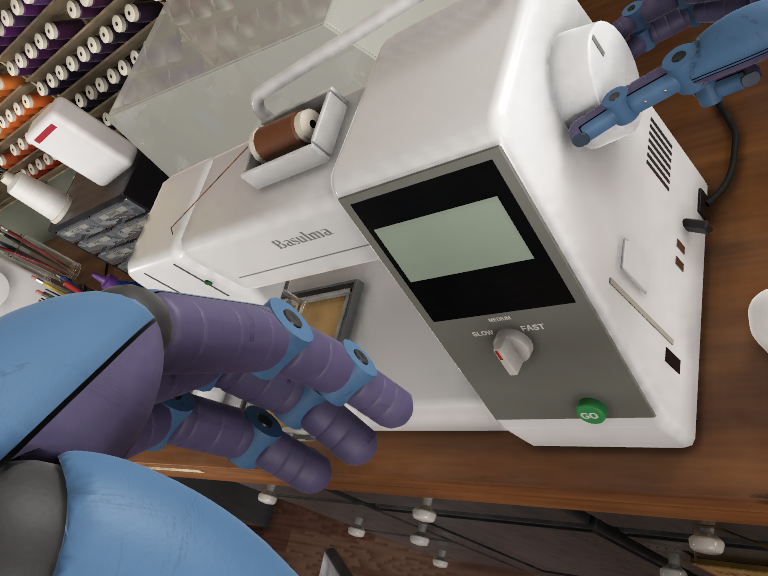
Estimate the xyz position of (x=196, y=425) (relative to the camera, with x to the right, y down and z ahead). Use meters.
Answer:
(-0.052, 0.038, 0.198)

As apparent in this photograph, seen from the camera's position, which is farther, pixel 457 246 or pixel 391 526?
pixel 391 526

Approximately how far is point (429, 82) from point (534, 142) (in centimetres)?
9.2

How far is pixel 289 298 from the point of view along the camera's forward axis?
88.0 cm

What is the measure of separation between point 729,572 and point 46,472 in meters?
0.924

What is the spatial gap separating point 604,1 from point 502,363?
577mm

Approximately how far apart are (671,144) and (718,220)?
89 mm

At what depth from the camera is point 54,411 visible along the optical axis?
0.298ft

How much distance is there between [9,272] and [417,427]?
1038 mm

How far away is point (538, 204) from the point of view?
426 millimetres

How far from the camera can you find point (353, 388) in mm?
207

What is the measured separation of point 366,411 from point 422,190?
261 millimetres

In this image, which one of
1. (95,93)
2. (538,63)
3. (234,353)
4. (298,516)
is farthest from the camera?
(298,516)

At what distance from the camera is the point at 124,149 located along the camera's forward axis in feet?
3.912

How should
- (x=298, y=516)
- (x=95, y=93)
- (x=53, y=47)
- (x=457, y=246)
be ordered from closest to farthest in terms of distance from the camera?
(x=457, y=246), (x=53, y=47), (x=95, y=93), (x=298, y=516)

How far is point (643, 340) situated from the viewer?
1.624 feet

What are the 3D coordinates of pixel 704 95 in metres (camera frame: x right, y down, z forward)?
(0.193, -0.116, 0.428)

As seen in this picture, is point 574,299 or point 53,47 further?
point 53,47

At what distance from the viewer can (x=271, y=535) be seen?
82.41 inches

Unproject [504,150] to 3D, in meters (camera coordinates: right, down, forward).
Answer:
(0.069, -0.079, 0.410)

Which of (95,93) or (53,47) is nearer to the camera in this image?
(53,47)

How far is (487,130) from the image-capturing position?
408 millimetres

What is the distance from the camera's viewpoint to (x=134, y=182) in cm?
118.8
